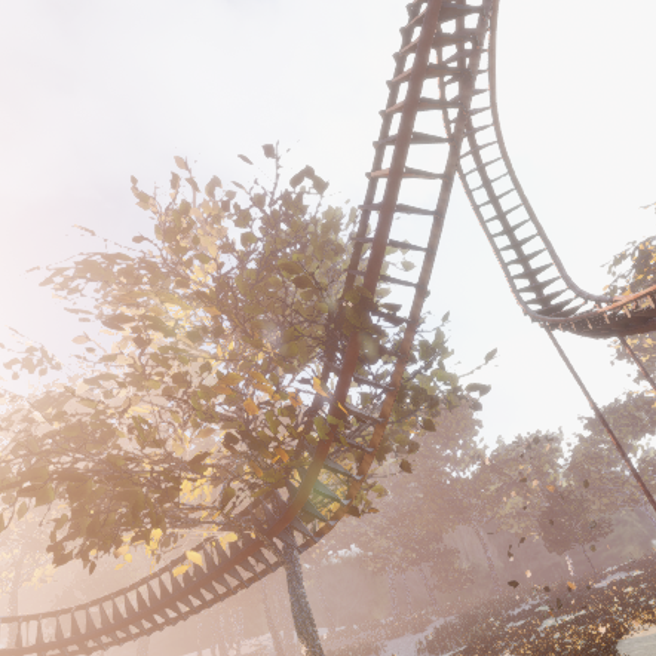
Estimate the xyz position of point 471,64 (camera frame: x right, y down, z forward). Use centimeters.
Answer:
(363, -668, 1228)

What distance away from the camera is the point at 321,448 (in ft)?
41.8

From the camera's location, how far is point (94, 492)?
12125mm

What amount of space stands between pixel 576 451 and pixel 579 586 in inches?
982

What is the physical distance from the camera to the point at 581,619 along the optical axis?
2882cm

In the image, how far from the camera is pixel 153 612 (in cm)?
1915

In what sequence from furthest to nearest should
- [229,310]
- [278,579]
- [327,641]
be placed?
[327,641] > [278,579] > [229,310]

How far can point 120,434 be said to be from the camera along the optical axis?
10.9 metres

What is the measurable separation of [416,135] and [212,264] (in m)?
11.2

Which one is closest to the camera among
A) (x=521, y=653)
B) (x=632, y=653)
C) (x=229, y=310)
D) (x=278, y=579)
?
(x=229, y=310)

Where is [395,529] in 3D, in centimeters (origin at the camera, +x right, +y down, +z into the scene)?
(1126, 3373, 7853)

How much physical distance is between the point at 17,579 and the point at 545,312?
44248 mm

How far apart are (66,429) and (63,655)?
17154 millimetres

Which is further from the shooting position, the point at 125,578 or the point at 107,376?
the point at 125,578

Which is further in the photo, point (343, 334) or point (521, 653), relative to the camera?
point (521, 653)

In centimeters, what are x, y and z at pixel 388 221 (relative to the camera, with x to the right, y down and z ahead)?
(147, -260, 1176)

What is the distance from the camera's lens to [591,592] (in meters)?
36.6

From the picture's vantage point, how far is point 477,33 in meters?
12.4

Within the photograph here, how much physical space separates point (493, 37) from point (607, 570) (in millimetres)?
58272

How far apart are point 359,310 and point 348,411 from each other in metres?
2.94

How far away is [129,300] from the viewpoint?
1087cm

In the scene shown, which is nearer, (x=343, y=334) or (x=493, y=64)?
(x=343, y=334)

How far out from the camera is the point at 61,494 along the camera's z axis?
13.0 m
